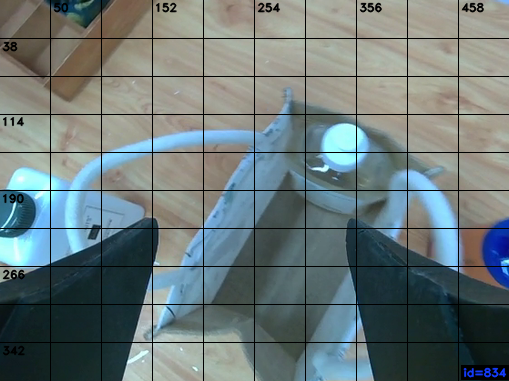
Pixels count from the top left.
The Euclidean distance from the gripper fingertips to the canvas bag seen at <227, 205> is 13.4 cm.
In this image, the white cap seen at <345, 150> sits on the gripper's right.
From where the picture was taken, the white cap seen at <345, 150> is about 22.8 cm away.
